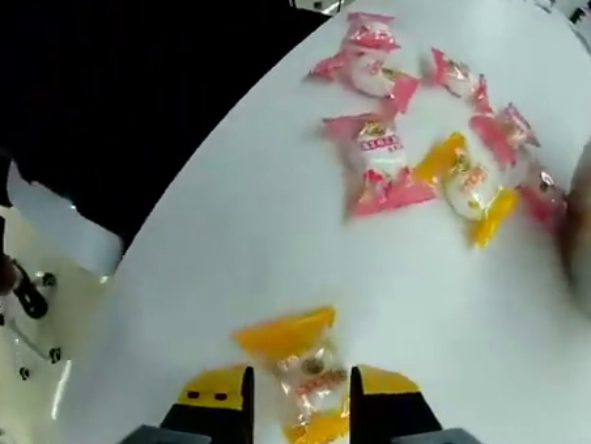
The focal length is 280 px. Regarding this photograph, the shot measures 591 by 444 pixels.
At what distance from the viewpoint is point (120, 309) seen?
0.14 m

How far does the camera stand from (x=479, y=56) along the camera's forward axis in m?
0.23

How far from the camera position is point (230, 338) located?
0.14m

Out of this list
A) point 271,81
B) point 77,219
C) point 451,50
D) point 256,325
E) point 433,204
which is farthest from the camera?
point 77,219

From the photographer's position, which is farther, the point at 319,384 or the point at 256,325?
the point at 256,325

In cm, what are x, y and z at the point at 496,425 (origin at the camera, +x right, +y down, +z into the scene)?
(13.9, 13.8, 11.2)

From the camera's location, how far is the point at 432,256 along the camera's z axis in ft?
0.50

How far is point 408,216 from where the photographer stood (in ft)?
0.52

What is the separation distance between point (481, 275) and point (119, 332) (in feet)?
0.75

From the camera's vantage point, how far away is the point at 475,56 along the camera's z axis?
0.745 ft

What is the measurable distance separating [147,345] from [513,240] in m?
0.25

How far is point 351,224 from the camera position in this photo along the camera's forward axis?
0.16m

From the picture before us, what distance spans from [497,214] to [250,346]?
6.64 inches

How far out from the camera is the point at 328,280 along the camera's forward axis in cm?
14.6

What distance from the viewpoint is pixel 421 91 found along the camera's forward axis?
0.20 m

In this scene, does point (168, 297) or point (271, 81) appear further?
point (271, 81)

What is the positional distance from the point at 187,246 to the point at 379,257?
4.32 inches

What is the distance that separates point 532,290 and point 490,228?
6.8 centimetres

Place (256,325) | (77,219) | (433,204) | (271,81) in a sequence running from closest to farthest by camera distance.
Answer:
(256,325) → (433,204) → (271,81) → (77,219)

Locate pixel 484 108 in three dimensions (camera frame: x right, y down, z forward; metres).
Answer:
(0.168, -0.105, 0.191)

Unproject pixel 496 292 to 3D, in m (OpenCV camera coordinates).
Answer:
(0.133, 0.045, 0.144)

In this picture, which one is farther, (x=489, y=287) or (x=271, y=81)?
(x=271, y=81)

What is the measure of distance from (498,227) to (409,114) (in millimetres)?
106
